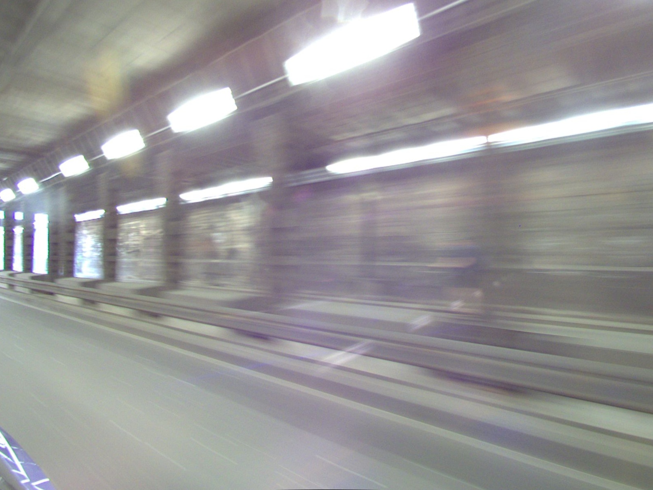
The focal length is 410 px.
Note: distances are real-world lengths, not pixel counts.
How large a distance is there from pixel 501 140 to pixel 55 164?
14574mm

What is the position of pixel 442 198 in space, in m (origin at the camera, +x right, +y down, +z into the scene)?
(3.18, -1.24, 11.09)

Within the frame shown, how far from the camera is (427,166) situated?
11227 millimetres

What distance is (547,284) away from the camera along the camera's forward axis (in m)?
9.25

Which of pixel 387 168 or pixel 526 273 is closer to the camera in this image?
pixel 526 273

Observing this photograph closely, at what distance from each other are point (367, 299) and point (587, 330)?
586 cm

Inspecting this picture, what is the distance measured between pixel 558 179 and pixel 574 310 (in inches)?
113

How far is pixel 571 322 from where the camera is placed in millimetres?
8673

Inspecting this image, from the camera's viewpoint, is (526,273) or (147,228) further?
(147,228)

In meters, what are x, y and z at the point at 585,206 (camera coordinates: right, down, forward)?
(5.68, -0.82, 8.86)

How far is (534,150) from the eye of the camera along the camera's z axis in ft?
31.0

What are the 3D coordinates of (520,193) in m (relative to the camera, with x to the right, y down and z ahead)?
(4.68, -1.21, 9.76)

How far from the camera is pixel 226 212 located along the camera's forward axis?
59.1 feet

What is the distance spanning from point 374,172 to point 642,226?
22.1ft

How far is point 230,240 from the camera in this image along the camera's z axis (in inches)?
700

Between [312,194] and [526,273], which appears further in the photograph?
[312,194]

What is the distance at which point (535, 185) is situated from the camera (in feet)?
31.3

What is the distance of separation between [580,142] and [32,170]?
1751cm

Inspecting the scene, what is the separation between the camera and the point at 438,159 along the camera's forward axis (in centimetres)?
1096

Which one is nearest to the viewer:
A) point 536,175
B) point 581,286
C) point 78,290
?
point 581,286

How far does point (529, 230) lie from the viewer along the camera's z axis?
962cm

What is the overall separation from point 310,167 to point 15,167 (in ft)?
35.9

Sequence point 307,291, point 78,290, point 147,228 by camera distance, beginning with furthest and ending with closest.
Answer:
1. point 147,228
2. point 307,291
3. point 78,290
